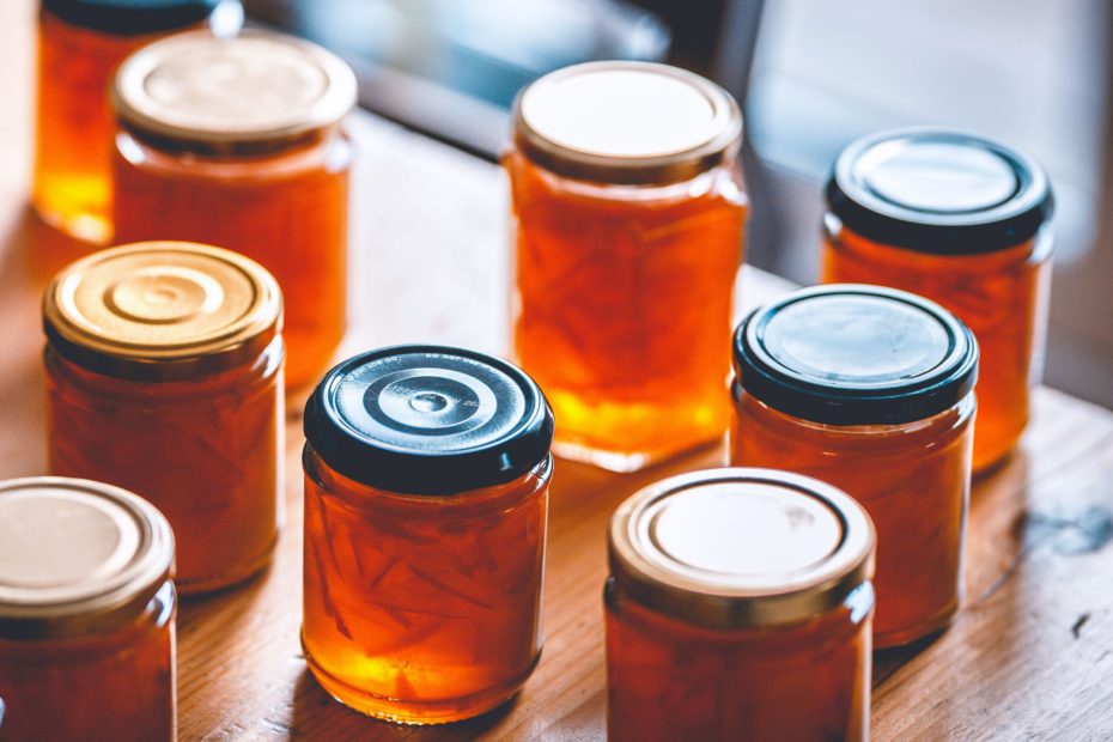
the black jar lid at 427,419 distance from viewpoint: 27.8 in.
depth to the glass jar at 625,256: 32.3 in.
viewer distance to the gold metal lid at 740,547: 26.2 in.
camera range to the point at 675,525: 26.6 in.
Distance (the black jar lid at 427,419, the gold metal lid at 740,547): 3.7 in.
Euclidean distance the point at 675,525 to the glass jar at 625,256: 6.4 in.
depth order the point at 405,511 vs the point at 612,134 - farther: The point at 612,134.
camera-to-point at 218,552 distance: 30.4 in.
